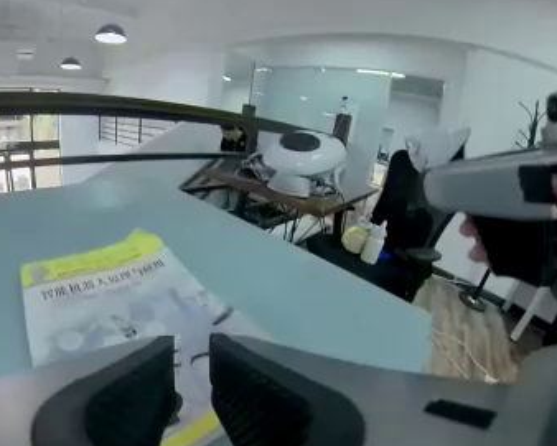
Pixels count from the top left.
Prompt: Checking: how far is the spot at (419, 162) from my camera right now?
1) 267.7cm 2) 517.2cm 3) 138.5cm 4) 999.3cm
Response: 3) 138.5cm

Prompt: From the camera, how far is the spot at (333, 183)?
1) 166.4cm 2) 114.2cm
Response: 2) 114.2cm

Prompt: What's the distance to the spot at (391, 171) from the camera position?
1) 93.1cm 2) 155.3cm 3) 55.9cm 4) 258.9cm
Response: 2) 155.3cm

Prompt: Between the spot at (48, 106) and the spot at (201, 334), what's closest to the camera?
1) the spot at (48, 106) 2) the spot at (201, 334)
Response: 2) the spot at (201, 334)

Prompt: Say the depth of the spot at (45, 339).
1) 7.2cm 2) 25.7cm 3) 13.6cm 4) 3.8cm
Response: 3) 13.6cm

